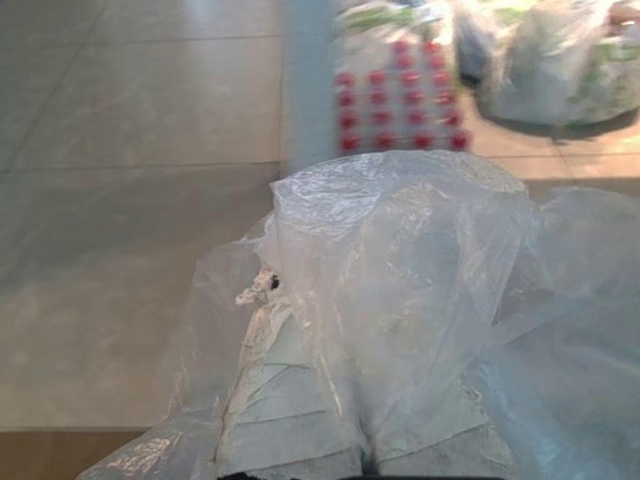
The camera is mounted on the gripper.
Prompt: In this picture, how far from the camera is the surface at column 114, row 271? (in inches) Just the number.
Response: 39.1

Prompt: What's the additional depth of the surface at column 380, row 14 compared with the surface at column 325, row 61? (in inches) Just the number.
Response: 39.2

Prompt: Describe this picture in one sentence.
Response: A gripper with pale, wrapped fingers is partly covered by clear plastic above a tiled floor, with a red-dotted item and filled clear bags near the top.

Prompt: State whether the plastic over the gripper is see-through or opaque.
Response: The plastic is see-through.

Prompt: From where this photo was taken, how far away is the red-and-white pack located at column 399, row 93? (in inches) Just the number.
Response: 40.9

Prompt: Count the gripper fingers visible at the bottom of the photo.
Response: Two fingers

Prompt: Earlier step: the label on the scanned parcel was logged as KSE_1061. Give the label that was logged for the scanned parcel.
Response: KSE_1061

